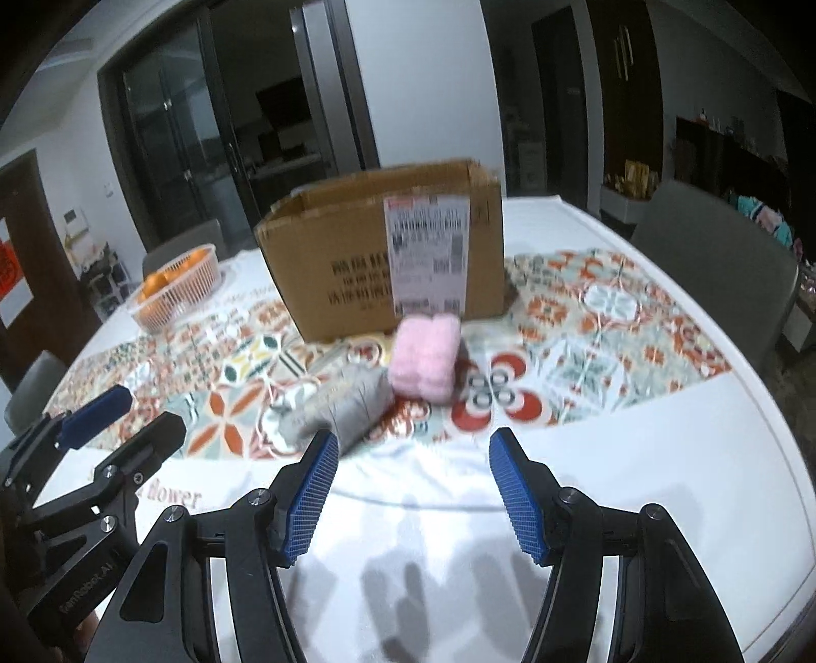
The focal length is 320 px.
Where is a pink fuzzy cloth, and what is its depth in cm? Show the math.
Pixel: (426, 343)
Endpoints: (418, 397), (429, 317)
Size in the image = sqrt((429 - 418)^2 + (397 - 317)^2) = 81 px
Real size ≈ 6.8 cm
Depth = focal length * real size / size in the image = 320 * 6.8 / 81 = 26.9 cm
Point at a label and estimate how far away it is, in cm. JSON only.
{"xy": [429, 231], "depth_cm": 26.3}
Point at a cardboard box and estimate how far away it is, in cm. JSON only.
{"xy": [338, 272], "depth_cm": 29.0}
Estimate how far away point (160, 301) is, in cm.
45.1
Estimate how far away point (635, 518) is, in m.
0.064
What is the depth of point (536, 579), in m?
0.145
